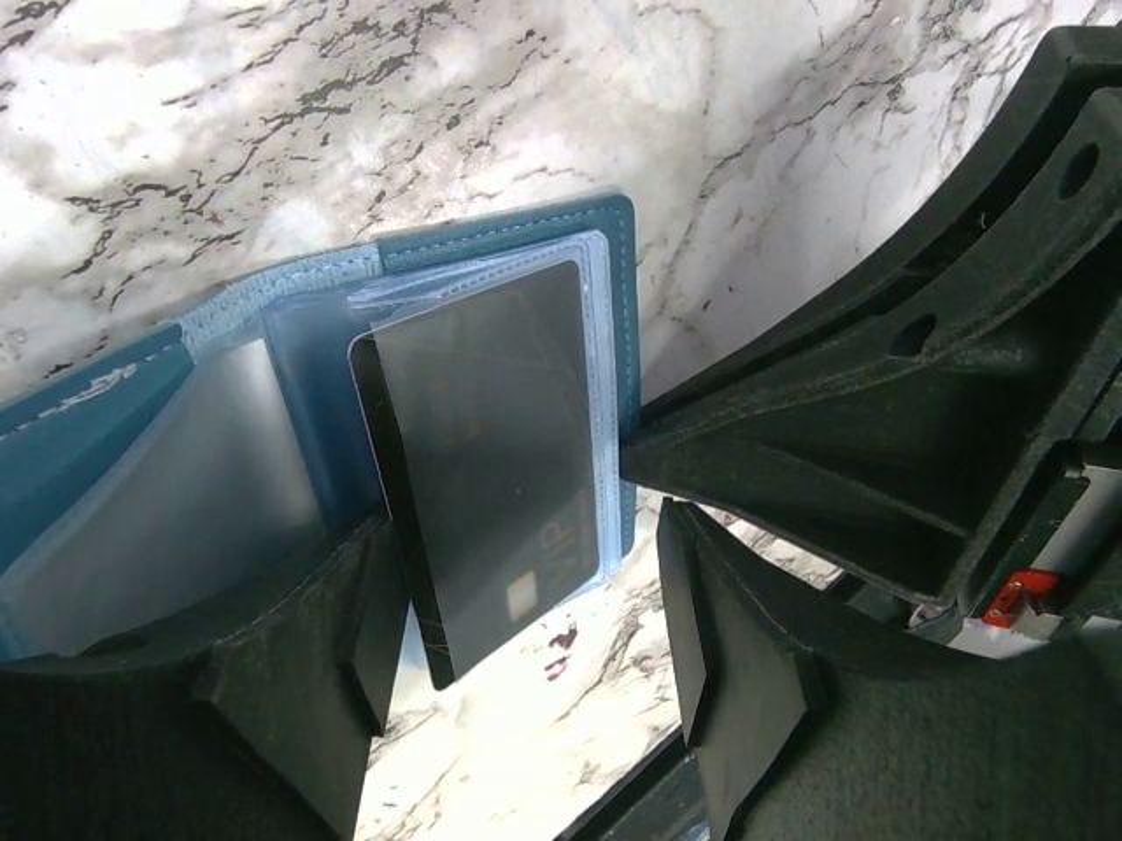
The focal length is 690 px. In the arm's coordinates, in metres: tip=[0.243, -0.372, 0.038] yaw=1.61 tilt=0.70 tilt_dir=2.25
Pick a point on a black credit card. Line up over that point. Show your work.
Black credit card: pixel (474, 386)
Where the gripper would land: (518, 500)
Error right in the picture ≈ -0.008 m
Error up in the picture ≈ 0.029 m
Picture right, in the arm's axes = (cos(yaw), sin(yaw)) = (cos(1.61), sin(1.61)) = (-0.039, 0.999)
Picture up, in the arm's axes = (-sin(yaw), cos(yaw)) = (-0.999, -0.039)
Move = error right × picture right + error up × picture up = -0.008 × (-0.039, 0.999) + 0.029 × (-0.999, -0.039) = (-0.029, -0.009) m
New position = tip + move = (0.243, -0.372) + (-0.029, -0.009) = (0.214, -0.381) m
Length of the move = √((-0.029)² + (-0.009)²) = 0.030 m
Already lined up (within 0.02 m)? 0.030 ≥ 0.02, so no
